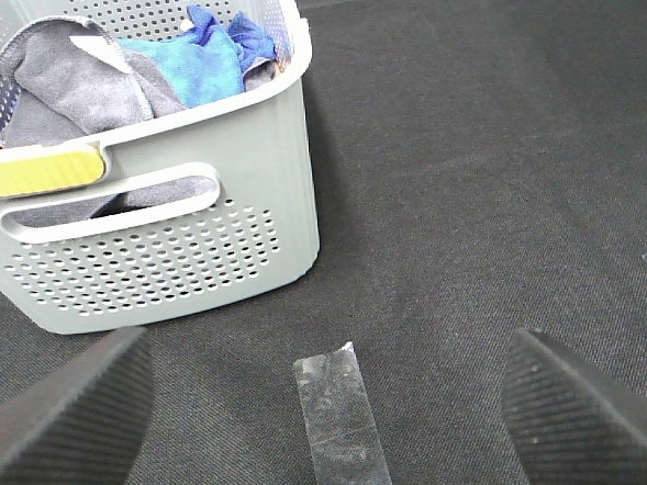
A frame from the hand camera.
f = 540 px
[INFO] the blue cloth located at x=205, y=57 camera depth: 536mm
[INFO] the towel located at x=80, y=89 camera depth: 413mm
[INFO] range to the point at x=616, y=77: 557mm
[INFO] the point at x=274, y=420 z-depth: 364mm
